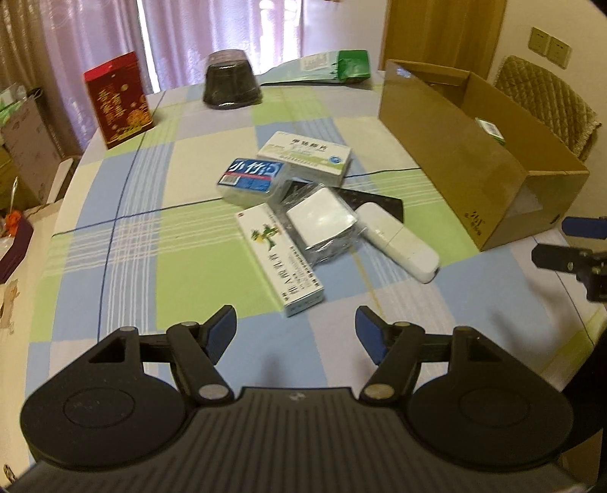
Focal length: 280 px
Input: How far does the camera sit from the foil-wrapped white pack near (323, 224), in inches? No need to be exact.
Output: 11
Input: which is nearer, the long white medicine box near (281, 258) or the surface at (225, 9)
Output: long white medicine box near (281, 258)
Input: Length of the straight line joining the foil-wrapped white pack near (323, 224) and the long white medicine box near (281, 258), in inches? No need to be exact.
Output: 2
